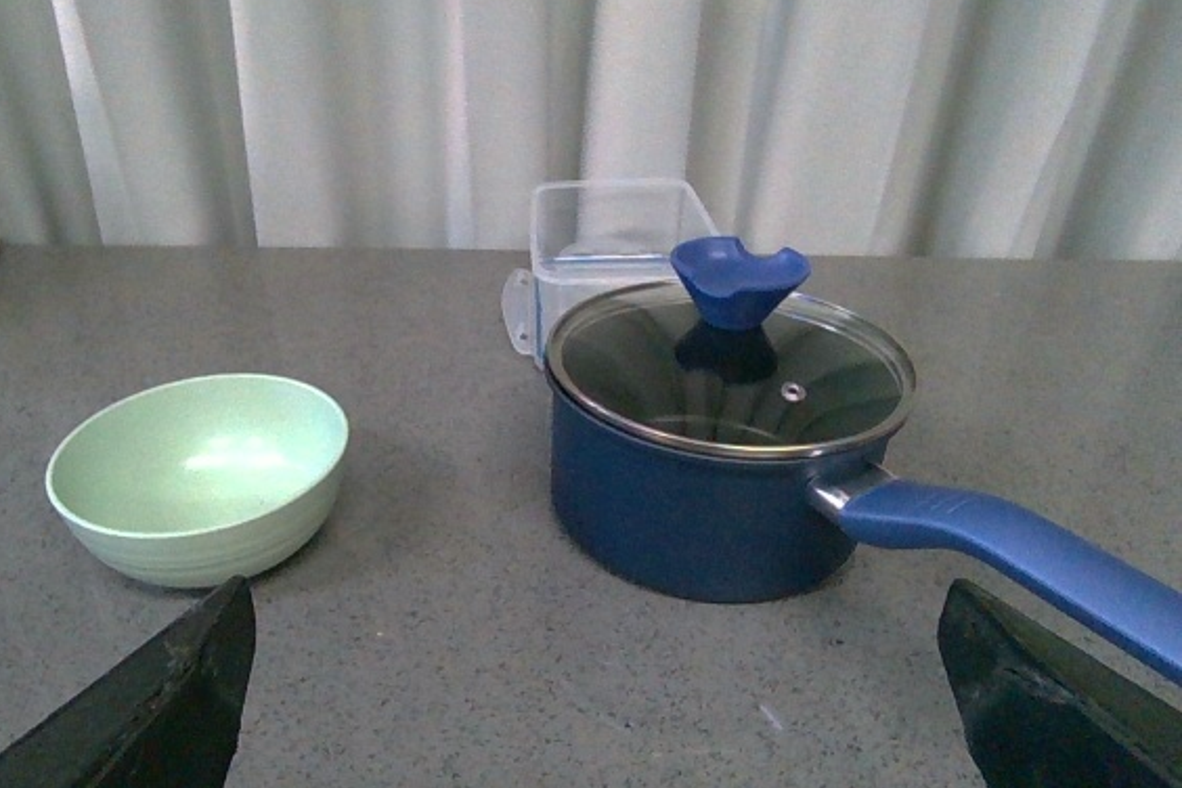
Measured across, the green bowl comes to 0.126 m.
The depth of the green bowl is 0.433 m.
